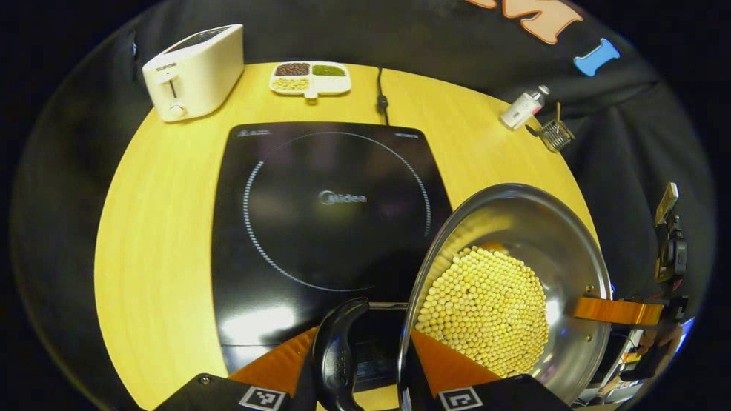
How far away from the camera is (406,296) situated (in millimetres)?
212

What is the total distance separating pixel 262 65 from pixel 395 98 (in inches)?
12.78

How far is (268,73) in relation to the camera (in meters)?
0.406

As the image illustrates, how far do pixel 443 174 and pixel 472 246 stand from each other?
204 mm

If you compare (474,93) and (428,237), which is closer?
(428,237)

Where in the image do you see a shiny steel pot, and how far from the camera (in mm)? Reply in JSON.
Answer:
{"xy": [519, 288], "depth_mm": 191}

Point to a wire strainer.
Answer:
(556, 134)

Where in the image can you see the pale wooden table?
(156, 259)

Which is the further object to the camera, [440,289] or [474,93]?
[474,93]

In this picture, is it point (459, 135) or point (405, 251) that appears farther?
point (459, 135)

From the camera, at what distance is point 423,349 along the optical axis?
0.333ft

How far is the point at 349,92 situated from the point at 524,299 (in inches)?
18.75

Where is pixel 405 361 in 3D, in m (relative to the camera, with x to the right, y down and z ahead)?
(0.021, 0.090, 0.095)

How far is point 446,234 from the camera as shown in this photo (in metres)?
0.144

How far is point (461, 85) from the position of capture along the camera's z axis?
1.942 feet

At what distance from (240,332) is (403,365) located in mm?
154

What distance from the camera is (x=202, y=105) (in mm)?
290

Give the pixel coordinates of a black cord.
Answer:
(381, 98)

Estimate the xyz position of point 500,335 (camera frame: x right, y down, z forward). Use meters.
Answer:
(0.127, 0.132, 0.162)

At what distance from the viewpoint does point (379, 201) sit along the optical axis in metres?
0.257

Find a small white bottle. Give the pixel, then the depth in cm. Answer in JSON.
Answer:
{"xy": [523, 107], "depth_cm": 45.8}

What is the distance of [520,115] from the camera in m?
0.481
